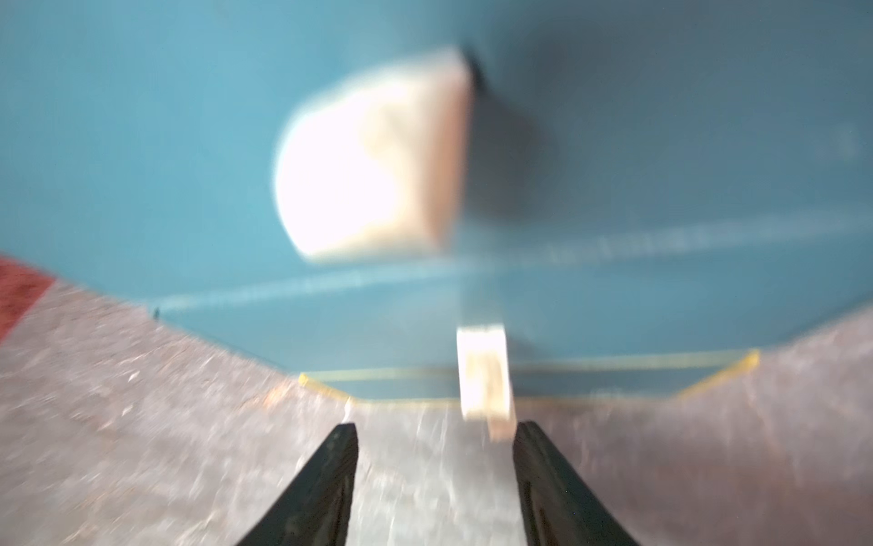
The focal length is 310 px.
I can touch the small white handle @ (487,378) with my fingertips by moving 1.5 cm right, 2.4 cm up and 0.1 cm forward.
